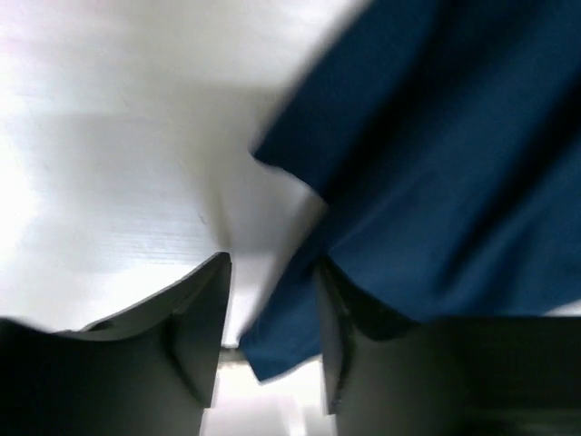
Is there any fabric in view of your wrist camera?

Yes, there is.

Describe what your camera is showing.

Two dark gripper fingers are at a piece of dark blue fabric lying on a pale, slightly shiny surface.

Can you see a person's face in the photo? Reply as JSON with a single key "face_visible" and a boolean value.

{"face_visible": false}

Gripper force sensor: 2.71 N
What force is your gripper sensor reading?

The gripper force sensor reads 2.71 N.

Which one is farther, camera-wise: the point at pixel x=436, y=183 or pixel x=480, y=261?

pixel x=480, y=261

